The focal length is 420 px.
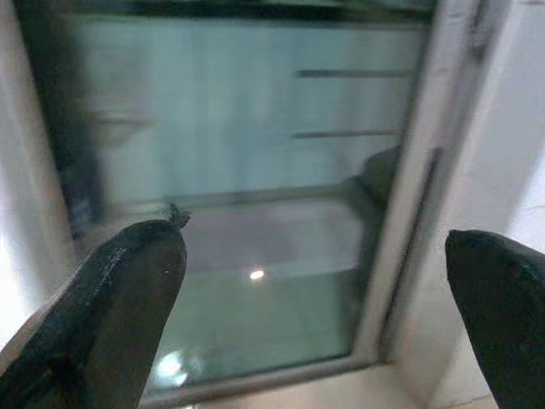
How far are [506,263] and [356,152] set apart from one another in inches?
28.34

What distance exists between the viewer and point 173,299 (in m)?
0.095

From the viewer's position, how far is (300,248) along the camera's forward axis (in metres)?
0.864

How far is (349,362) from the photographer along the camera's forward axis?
987 mm

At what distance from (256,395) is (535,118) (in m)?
0.752

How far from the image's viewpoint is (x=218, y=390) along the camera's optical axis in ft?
2.987

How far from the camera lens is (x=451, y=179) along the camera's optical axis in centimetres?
75.9

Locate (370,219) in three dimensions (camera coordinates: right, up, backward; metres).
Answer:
(0.201, -0.031, -0.844)

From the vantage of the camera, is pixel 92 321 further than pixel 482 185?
No

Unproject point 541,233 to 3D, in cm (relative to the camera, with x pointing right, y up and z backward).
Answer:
(44.8, -4.9, -67.8)

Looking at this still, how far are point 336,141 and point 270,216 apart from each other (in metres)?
0.199

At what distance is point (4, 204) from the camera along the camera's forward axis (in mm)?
441

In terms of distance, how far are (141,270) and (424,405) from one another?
3.266 feet

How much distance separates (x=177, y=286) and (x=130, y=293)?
0.085ft

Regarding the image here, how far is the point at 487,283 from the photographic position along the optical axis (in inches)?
3.25

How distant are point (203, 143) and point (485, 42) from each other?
50.8 centimetres

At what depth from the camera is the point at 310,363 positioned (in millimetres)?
967

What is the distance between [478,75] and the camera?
0.673 meters

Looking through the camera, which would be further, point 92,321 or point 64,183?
point 64,183

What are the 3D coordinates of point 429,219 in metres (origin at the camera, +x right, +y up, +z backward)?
(0.311, -0.030, -0.814)

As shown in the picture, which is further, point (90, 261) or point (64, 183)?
point (64, 183)

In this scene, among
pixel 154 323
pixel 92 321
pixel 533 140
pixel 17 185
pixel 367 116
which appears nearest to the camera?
pixel 92 321

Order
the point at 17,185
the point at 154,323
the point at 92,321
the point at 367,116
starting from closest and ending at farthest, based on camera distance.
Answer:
the point at 92,321
the point at 154,323
the point at 17,185
the point at 367,116
